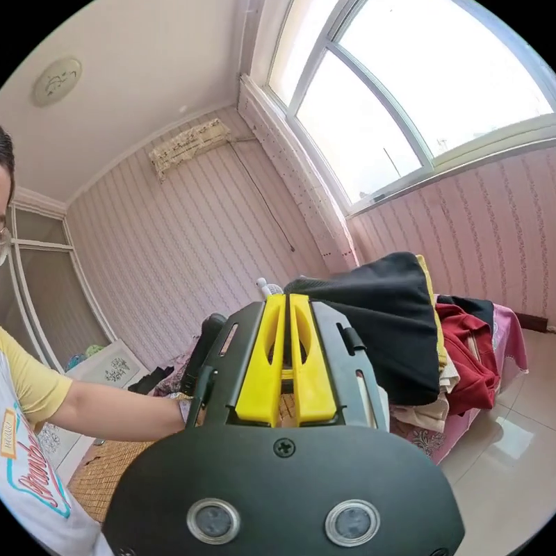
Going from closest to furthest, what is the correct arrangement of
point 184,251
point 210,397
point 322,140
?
1. point 210,397
2. point 322,140
3. point 184,251

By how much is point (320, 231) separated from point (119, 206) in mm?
2385

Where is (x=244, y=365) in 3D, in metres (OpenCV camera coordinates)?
(-0.013, 0.034, 0.070)

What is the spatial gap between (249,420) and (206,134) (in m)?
2.53

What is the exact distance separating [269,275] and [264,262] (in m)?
0.16

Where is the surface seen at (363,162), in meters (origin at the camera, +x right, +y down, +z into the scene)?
(0.715, -0.992, 1.409)

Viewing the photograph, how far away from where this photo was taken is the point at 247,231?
2.13 metres

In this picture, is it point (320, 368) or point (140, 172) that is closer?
point (320, 368)

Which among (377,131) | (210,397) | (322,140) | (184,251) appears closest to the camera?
(210,397)

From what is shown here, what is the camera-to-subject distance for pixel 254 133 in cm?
201.1

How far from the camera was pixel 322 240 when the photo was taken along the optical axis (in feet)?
6.96

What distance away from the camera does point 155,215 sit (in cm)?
189.5

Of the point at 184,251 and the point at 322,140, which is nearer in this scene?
the point at 322,140

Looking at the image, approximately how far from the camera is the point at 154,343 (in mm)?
1928

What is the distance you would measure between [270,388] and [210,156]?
2519mm

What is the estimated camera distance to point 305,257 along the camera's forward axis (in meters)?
2.26

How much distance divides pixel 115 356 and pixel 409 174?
10.246ft

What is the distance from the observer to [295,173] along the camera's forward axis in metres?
1.86

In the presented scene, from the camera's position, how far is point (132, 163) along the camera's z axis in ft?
5.87

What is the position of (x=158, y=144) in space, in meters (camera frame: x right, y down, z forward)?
(-1.455, -1.646, 1.821)

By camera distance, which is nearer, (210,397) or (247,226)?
(210,397)

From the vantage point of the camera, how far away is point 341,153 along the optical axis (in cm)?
154.9

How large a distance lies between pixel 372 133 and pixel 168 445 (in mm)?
1766
